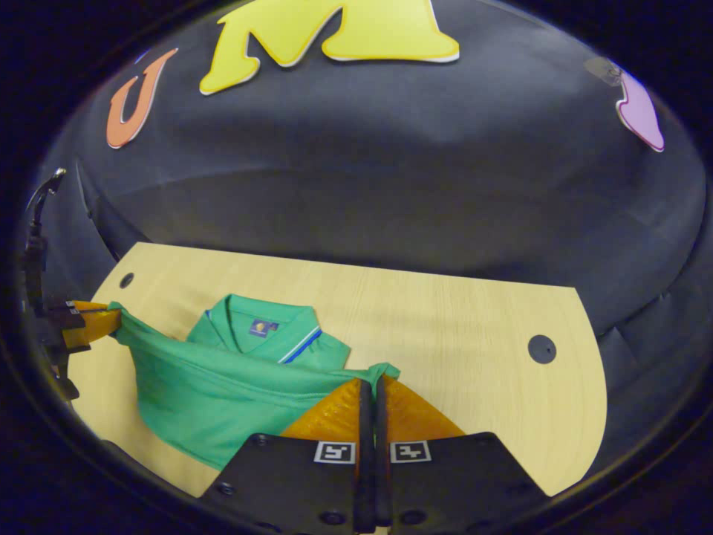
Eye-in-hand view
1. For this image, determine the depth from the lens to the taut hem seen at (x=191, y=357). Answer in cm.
The camera is 20.3 cm from the taut hem seen at (x=191, y=357).
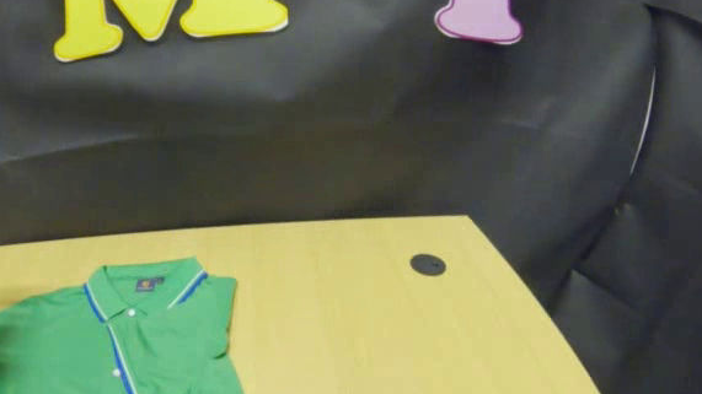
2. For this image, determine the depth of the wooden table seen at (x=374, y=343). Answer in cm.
The camera is 42.1 cm from the wooden table seen at (x=374, y=343).
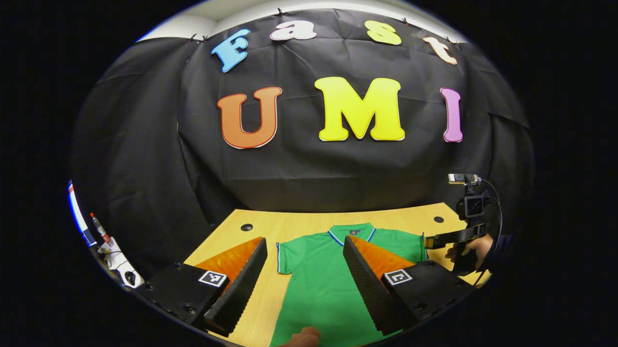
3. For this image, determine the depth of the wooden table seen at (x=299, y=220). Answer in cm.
The camera is 61.4 cm from the wooden table seen at (x=299, y=220).
